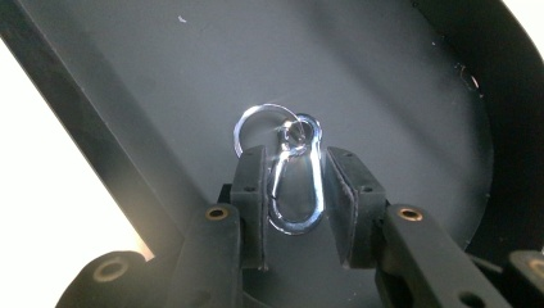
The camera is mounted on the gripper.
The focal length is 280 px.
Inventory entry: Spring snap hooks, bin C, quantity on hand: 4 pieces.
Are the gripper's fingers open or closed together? The gripper's fingers are open, with a gap between them.
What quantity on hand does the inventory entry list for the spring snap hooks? 4 pieces.
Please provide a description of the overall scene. A shiny metal carabiner with a ring attached lies on the flat floor of a dark container with raised sides. Two dark gripper fingers extend from the bottom of the view, one on either side of the carabiner. Bright white areas are visible beyond the edges of the container.
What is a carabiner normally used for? A carabiner is normally used to clip or fasten items together so that they can be quickly attached and released.
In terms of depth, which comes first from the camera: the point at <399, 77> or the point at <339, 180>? The point at <339, 180> is nearer.
